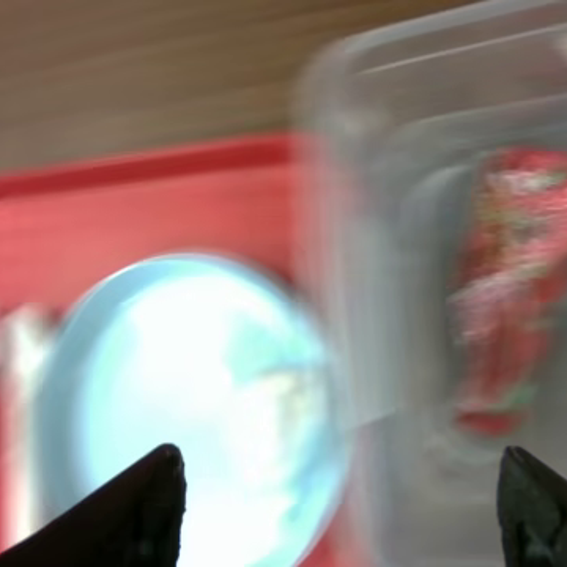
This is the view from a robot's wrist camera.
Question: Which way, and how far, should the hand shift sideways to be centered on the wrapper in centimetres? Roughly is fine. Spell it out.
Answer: Right by eight centimetres

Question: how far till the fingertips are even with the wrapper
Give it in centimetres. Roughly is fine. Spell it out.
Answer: Fourteen centimetres

